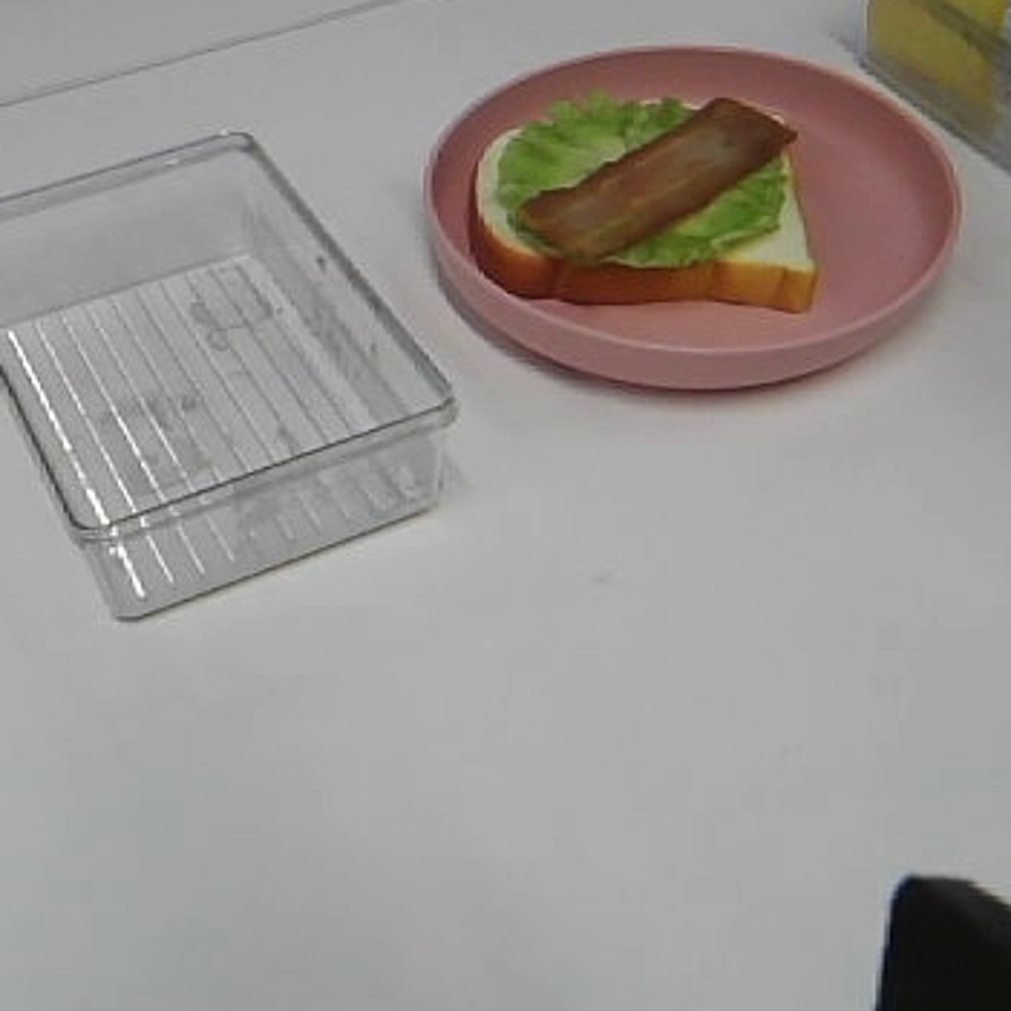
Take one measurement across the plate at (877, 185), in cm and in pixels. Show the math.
Physical size ≈ 20.5 cm
Edges: (430, 217), (957, 217)
Size in pixels = 957 − 430 = 527 px
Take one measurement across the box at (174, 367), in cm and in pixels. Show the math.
Physical size ≈ 13.8 cm
Edges: (30, 437), (362, 278)
Size in pixels = √((362 − 30)² + (437 − 278)²) = 368 px
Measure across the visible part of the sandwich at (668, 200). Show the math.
Physical size ≈ 12.9 cm
Edges: (474, 194), (802, 205)
Size in pixels = √((802 − 474)² + (205 − 194)²) = 328 px
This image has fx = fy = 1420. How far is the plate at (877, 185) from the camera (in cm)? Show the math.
Depth = focal length × physical size / size in pixels = 1420 × 20.5 / 527 = 55.2 cm
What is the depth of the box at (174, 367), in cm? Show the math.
Depth = focal length × physical size / size in pixels = 1420 × 13.8 / 368 = 53.2 cm
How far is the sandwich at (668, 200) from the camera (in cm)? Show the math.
Depth = focal length × physical size / size in pixels = 1420 × 12.9 / 328 = 55.8 cm
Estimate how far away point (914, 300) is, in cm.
52.4
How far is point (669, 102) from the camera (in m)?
0.611
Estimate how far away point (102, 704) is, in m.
0.451
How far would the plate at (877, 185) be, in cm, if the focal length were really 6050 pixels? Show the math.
Depth = focal length × physical size / size in pixels = 6050 × 20.5 / 527 = 235.3 cm
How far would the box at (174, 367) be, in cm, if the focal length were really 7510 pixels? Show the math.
Depth = focal length × physical size / size in pixels = 7510 × 13.8 / 368 = 281.6 cm
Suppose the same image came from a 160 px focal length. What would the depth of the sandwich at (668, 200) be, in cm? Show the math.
Depth = focal length × physical size / size in pixels = 160 × 12.9 / 328 = 6.3 cm
